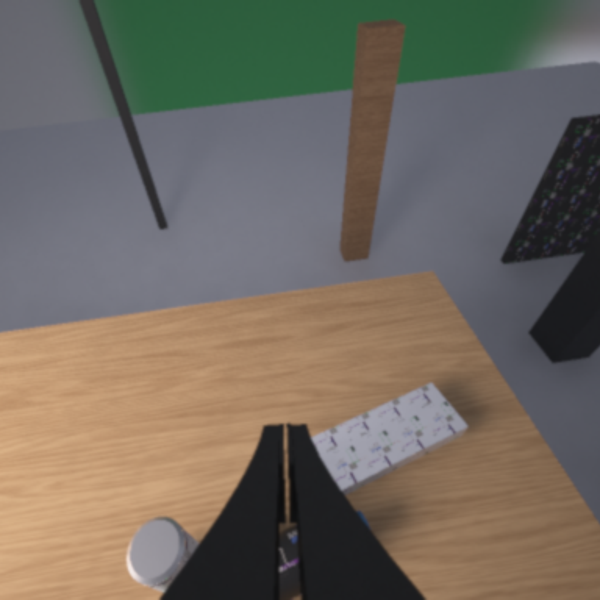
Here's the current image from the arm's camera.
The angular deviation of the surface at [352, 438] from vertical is 90°.
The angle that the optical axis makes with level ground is 47°.
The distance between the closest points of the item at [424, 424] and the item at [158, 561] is 14.3 cm.
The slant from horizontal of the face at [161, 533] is 0°.
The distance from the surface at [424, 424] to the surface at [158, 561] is 36.0 cm.
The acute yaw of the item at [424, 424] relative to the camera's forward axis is 65°.
